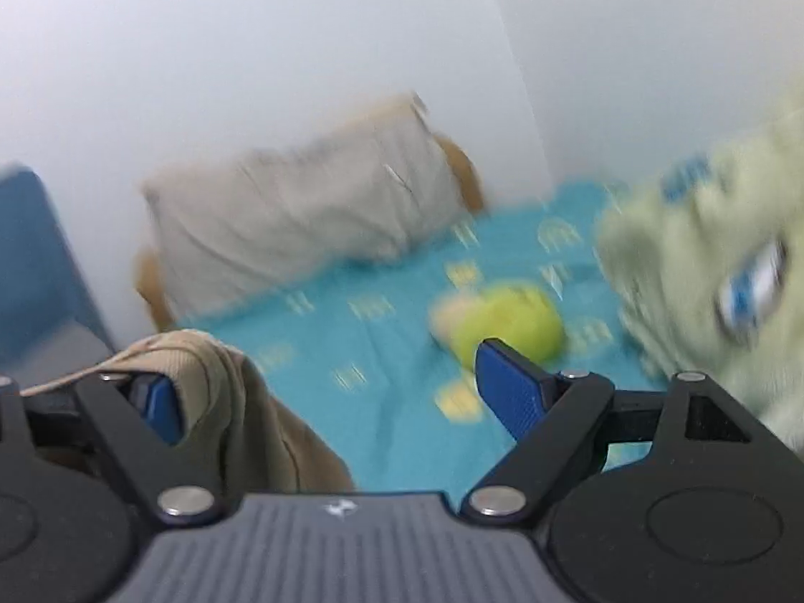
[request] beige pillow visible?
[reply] Yes.
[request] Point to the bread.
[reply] The camera can't see the bread from here.
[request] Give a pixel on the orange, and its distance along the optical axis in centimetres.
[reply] This photo doesn't show any orange.
